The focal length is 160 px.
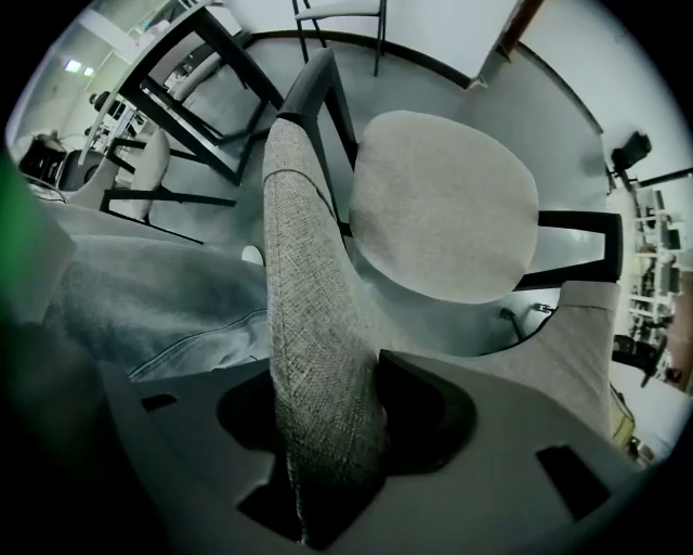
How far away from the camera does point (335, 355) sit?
6.9 centimetres

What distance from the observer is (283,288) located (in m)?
0.065

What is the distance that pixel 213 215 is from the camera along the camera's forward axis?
0.758m

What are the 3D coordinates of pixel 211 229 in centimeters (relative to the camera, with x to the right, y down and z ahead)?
(-78.6, -25.7, 76.4)

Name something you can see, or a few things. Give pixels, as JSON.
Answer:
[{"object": "backrest", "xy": [308, 304]}]

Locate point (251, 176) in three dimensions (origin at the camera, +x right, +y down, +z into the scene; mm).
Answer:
(-519, -529, 730)

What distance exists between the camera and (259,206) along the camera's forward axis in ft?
2.390

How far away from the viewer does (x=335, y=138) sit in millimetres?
674

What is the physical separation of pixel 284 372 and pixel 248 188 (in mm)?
977

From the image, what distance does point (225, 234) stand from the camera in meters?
0.756

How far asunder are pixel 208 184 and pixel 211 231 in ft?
1.055

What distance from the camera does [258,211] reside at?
0.731 m

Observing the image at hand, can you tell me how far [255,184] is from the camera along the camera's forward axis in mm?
728
